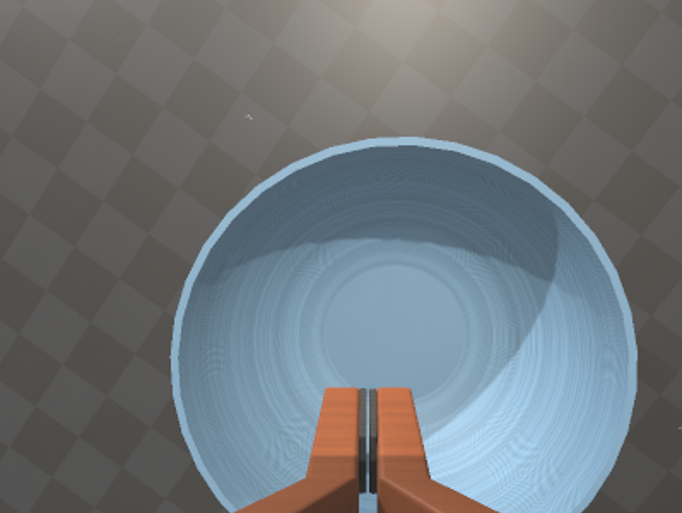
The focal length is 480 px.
(1) How much distance separates the camera from the point at (x=305, y=223)? Roughly is fine.
Solution: 217 millimetres
(2) Find the distance between the bowl at (x=417, y=312) and the point at (x=166, y=260). Roughly is fine.
Solution: 133 millimetres
(3) What's the depth of the bowl at (x=417, y=312) in this frame? Roughly is fine.
Solution: 241 millimetres
(4) How far into the scene is the point at (x=168, y=214), counting from the camera? Roughly is fine.
Solution: 254 millimetres
